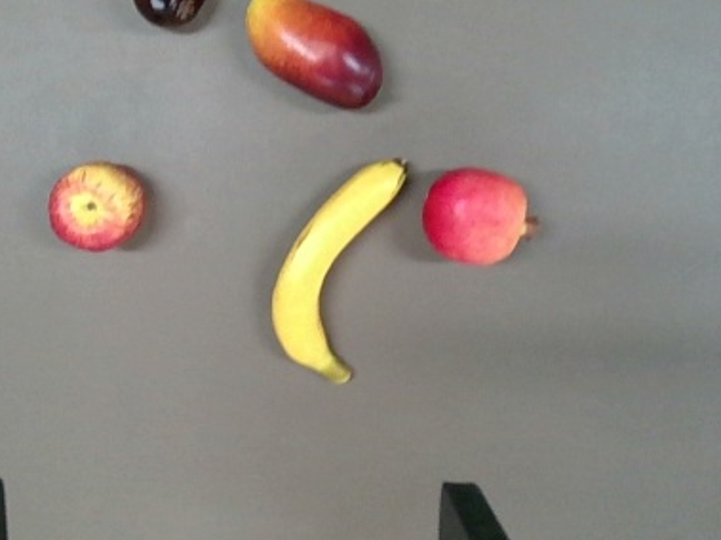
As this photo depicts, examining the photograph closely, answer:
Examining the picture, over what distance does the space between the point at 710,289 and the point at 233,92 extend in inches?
16.77

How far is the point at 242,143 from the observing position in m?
0.610

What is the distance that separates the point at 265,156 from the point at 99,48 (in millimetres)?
167

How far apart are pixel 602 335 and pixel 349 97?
0.954 ft

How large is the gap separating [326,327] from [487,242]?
0.160 metres

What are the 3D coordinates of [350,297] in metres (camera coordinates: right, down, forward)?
(-0.010, 0.023, 0.633)

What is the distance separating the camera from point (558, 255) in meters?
0.634

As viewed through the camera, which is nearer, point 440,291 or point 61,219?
point 61,219

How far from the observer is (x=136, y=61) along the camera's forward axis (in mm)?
595

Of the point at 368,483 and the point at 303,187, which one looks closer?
the point at 303,187

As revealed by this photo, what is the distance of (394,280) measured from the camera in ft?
2.075

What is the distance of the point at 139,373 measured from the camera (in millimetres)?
637

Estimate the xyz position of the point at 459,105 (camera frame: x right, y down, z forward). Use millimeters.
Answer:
(79, -135, 612)

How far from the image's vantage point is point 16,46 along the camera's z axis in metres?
0.588

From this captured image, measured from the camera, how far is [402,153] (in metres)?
0.616

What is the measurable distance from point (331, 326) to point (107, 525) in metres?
0.278

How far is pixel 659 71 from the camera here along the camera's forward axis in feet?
2.014

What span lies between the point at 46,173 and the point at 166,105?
0.121 meters

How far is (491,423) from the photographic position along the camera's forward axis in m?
0.654

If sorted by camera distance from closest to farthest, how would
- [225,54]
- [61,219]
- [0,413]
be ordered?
[61,219], [225,54], [0,413]

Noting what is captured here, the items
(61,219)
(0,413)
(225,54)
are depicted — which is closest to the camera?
(61,219)

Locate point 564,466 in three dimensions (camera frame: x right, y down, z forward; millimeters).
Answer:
(172, 168, 663)
